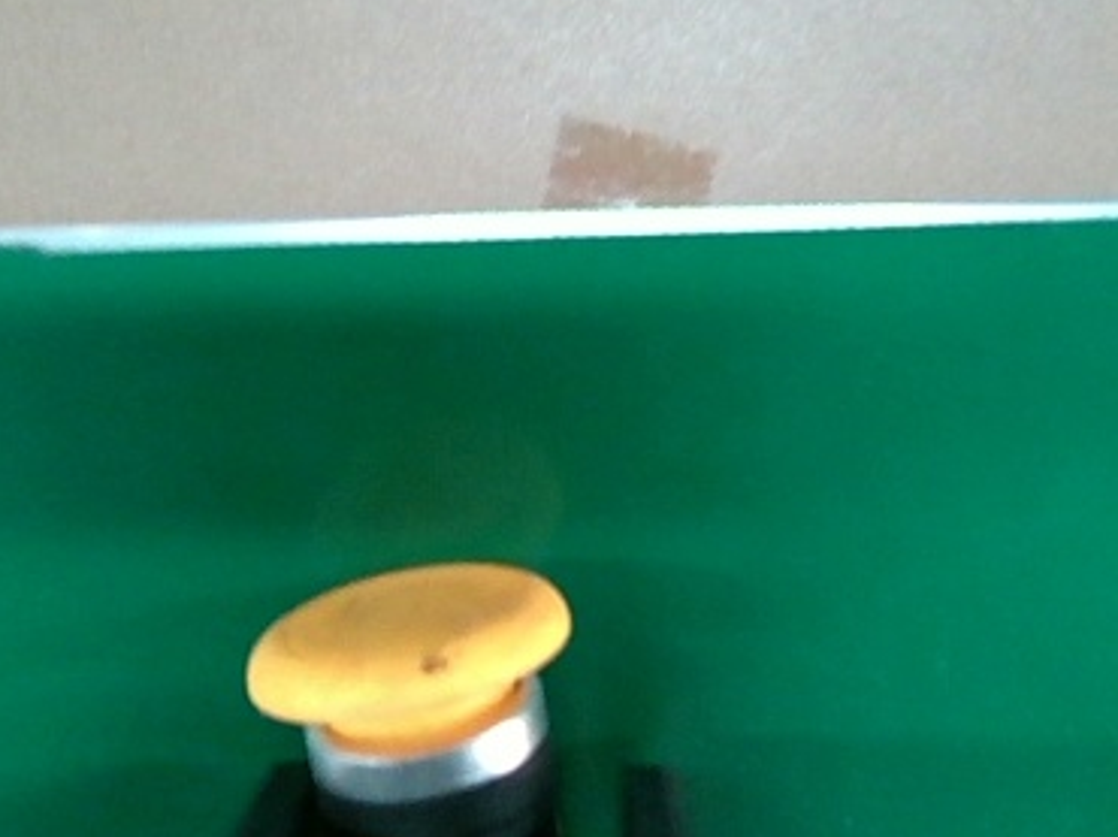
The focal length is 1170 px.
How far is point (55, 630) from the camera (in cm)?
15.3
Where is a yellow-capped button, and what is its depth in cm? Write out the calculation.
Pixel: (415, 654)
Opposite edges: (252, 702), (571, 622)
Size in pixels = √((571 - 252)² + (702 - 622)²) = 329 px
True size ≈ 3.8 cm
Depth = focal length × true size / size in pixels = 1170 × 3.8 / 329 = 13.5 cm
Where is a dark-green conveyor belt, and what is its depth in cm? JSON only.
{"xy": [1034, 527], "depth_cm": 15.5}
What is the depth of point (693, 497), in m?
0.152
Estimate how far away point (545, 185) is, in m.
0.215
